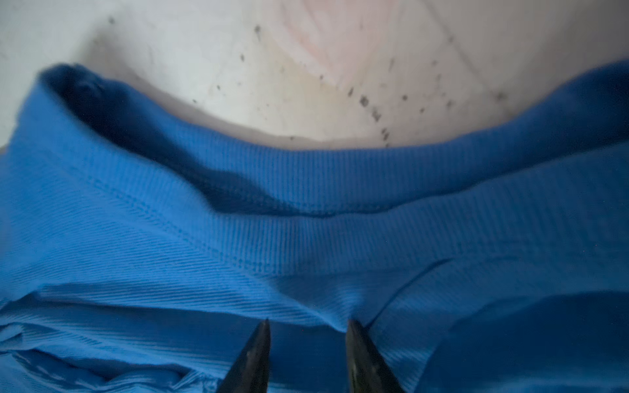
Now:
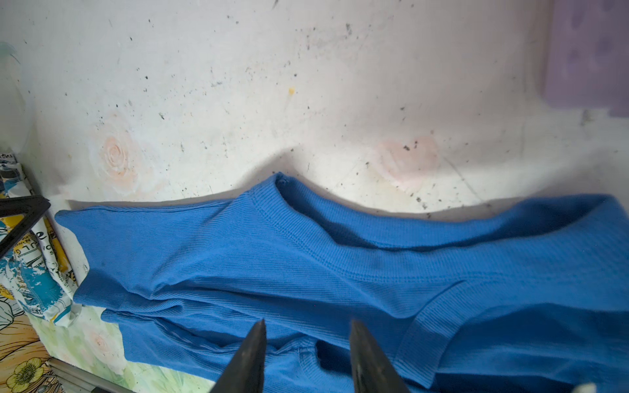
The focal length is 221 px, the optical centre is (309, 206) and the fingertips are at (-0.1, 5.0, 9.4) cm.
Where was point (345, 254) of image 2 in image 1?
[236, 231]
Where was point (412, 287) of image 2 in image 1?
[362, 277]
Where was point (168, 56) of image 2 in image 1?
out of view
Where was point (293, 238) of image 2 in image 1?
[143, 208]
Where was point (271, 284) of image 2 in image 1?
[148, 288]
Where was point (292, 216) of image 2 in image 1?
[121, 164]
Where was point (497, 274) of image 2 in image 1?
[514, 241]
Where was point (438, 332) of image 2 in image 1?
[408, 349]
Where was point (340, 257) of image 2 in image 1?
[229, 237]
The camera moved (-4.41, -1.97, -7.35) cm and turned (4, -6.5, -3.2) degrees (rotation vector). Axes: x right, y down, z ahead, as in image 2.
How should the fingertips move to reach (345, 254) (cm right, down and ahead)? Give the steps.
In image 1: (236, 231)
Lens distortion: small
Without the rotation = (236, 231) rotated by (-4, 6.5, 3.2) degrees = (261, 242)
Shift in x = 261 − 345 = -84 px
Pixels from centre = 261 − 309 = -48 px
Depth = (focal length × move right − pixels from centre × move ahead) / shift = (221 × (-4.41) − (-48) × (-7.35)) / (-84) = (-974.61 − 352.8) / (-84) = -1327.41 / (-84) = 15.8 cm
Right of the camera ≈ 2.6 cm
Down from the camera ≈ 3.2 cm
From the fingertips = (right, down, depth) − fingertips = (2.6, 3.2, 15.8) − (-0.1, 5.0, 9.4) = (2.7, -1.8, 6.4) cm
Would the fingertips close on that exact spot? no
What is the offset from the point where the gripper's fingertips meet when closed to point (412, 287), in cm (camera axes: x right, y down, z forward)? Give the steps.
In image 1: (362, 277)
Lens distortion: small
Without the rotation = (362, 277) rotated by (-4, 6.5, 3.2) degrees = (386, 301)
Shift in x = 386 − 412 = -26 px
Pixels from centre = 386 − 309 = 77 px
Depth = (focal length × move right − pixels from centre × move ahead) / shift = (221 × (-4.41) − 77 × (-7.35)) / (-26) = (-974.61 − (-565.95)) / (-26) = -408.66 / (-26) = 15.7 cm
Right of the camera ≈ 7.4 cm
Down from the camera ≈ 5.4 cm
From the fingertips = (right, down, depth) − fingertips = (7.4, 5.4, 15.7) − (-0.1, 5.0, 9.4) = (7.5, 0.4, 6.3) cm
Would the fingertips close on that exact spot? no
